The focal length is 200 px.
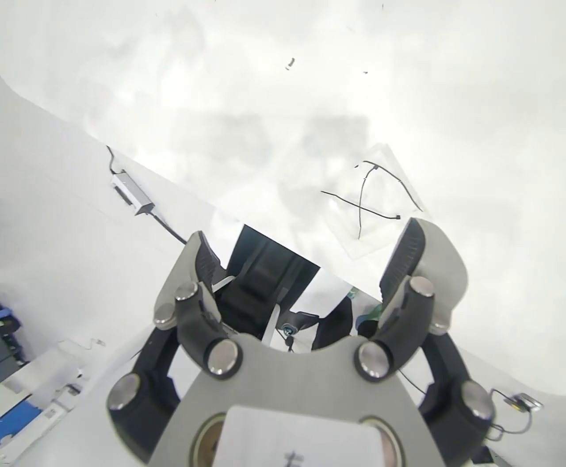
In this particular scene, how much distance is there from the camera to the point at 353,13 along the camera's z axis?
17.8 cm

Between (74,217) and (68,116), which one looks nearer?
(68,116)

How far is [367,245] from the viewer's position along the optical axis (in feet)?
0.87

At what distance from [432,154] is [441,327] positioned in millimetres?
189

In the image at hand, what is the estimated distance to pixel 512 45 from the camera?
0.16m

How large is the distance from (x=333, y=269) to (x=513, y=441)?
6.655 ft

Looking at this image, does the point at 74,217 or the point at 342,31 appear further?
the point at 74,217

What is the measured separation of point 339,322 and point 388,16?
3.284 ft

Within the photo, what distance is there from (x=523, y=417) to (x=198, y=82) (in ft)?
6.93

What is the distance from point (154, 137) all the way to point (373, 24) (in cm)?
30.7

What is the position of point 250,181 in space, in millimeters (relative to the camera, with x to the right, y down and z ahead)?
(-69, -51, 276)

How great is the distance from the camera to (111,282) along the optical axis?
1.82m

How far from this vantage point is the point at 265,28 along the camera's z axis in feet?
0.66

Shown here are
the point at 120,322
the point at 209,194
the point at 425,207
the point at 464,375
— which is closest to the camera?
the point at 464,375

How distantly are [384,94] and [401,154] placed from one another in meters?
0.06

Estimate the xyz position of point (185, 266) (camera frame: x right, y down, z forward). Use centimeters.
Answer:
(-5.5, 2.3, 9.5)

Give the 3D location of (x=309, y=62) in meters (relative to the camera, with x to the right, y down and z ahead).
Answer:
(0.010, -0.160, 0.202)

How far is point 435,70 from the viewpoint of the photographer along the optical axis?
0.581 feet

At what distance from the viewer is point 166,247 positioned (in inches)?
55.42

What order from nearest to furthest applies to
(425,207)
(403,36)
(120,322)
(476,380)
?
1. (403,36)
2. (425,207)
3. (476,380)
4. (120,322)

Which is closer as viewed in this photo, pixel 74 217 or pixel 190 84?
pixel 190 84

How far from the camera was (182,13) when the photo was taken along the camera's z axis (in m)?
0.22

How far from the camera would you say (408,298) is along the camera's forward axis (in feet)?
0.23
